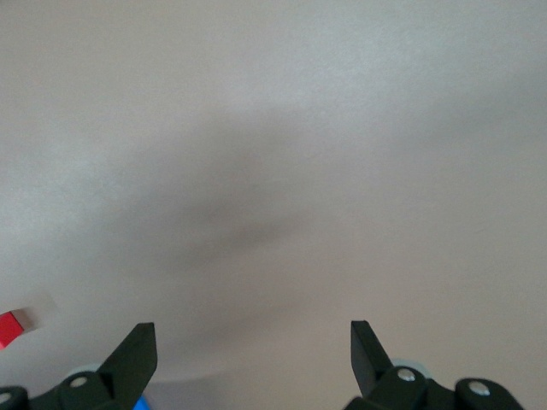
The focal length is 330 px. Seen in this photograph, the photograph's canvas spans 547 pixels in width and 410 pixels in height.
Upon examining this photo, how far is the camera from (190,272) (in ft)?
1.43

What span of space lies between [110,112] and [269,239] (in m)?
0.24

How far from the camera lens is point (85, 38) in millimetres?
359

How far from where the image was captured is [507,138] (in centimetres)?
38.3

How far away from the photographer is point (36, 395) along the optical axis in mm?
494

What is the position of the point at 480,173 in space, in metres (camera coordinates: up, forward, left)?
(0.039, 0.394, -0.247)

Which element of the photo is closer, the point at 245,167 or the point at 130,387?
the point at 130,387

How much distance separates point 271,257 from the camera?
1.405 feet

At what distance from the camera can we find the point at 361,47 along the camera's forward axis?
1.174ft

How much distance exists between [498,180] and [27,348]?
2.209 ft

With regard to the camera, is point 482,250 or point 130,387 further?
point 482,250

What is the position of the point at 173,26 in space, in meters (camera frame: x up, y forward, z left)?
(0.194, 0.355, 0.111)

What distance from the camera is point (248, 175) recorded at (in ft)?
1.31

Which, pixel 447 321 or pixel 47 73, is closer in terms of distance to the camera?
pixel 47 73

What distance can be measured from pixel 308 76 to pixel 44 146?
323 millimetres

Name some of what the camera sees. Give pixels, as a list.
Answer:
- red cube (9, 326)

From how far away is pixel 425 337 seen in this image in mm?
458

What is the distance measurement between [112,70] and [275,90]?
0.605 feet
